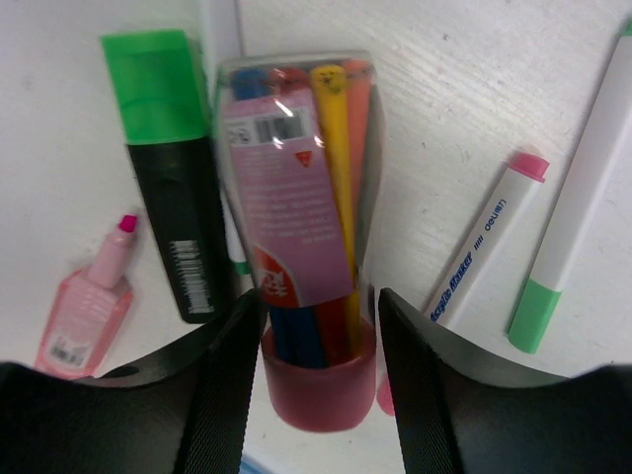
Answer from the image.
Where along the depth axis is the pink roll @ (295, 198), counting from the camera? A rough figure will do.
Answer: 0.10 m
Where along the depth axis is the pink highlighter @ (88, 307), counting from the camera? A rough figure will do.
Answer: 0.15 m
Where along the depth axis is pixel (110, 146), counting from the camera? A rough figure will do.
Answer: 0.14 m
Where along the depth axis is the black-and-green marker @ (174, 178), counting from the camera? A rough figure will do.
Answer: 0.13 m
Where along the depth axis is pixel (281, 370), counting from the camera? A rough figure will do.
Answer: 0.13 m
